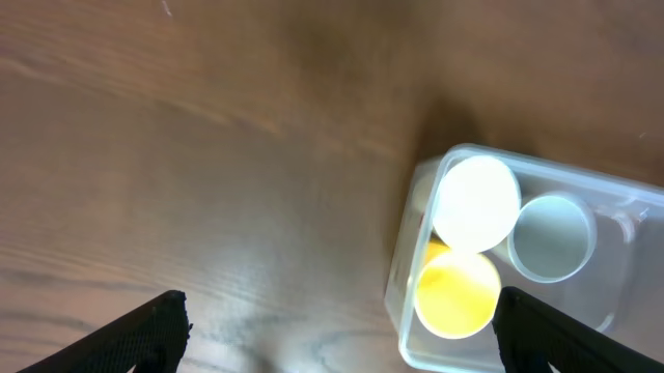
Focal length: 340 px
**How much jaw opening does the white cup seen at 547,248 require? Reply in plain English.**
Around 7.0 centimetres, I'd say.

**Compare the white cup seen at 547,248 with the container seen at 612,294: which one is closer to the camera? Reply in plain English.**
That would be the white cup.

